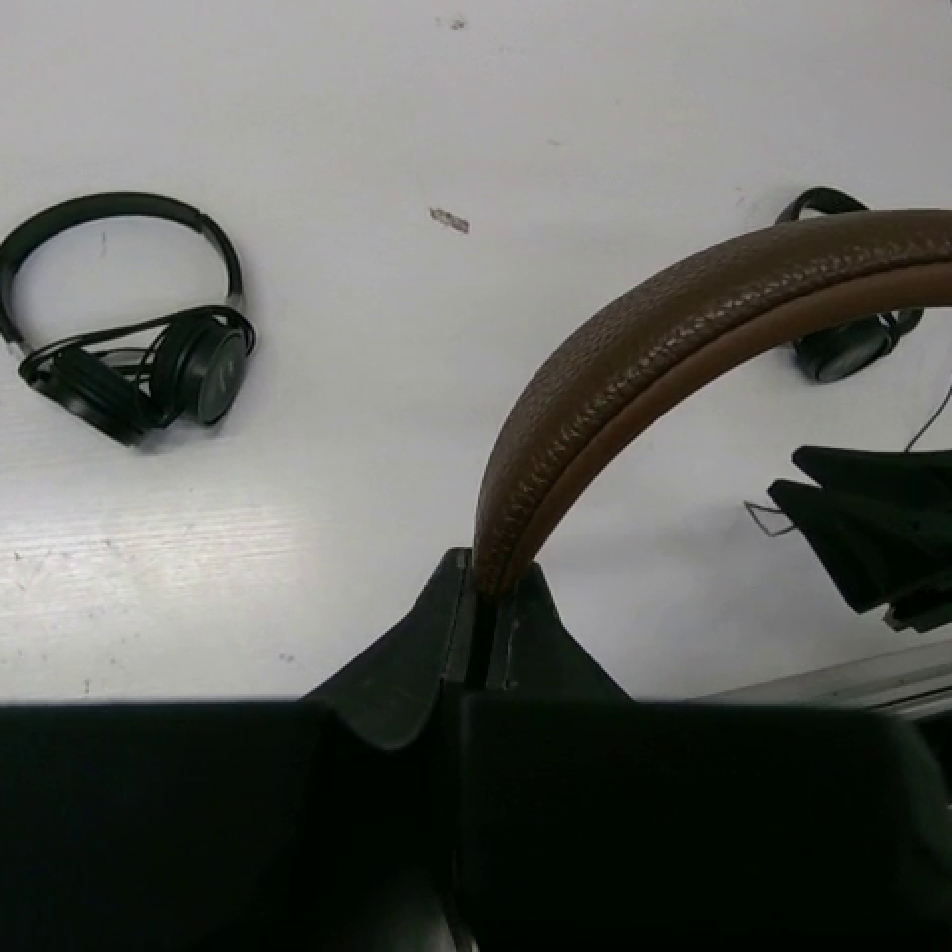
### Of the two ends of the x-interval covering the black headset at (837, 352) and the headphones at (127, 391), which, right or left, is set by the black headset?
right

### Judging sizes from this photo as if everything were the same distance away, would you underestimate or overestimate the size of the headphones relative to the brown headband?
underestimate

### Which direction should a lid resting on the headphones be shifted in the image to cover the black headset instead, right or left?
right

### A laser rangefinder at the camera fires one pulse that strikes both the brown headband and the black headset. Does the reflection off the brown headband come back later?
no

### Which border of the frame, left or right, lies furthest from the brown headband?
left

